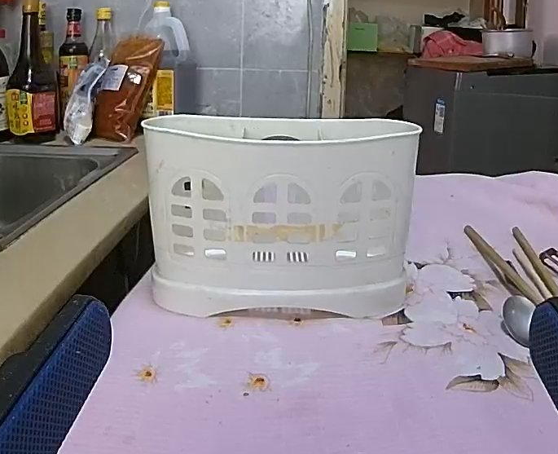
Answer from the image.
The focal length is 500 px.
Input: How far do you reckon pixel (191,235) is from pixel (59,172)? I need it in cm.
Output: 53.6cm
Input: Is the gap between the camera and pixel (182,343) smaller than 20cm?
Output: no
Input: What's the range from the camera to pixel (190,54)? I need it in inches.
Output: 35.3in
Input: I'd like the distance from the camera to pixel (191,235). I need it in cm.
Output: 32.3cm
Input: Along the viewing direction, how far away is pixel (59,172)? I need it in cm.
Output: 75.9cm
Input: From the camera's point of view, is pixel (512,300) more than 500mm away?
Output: no
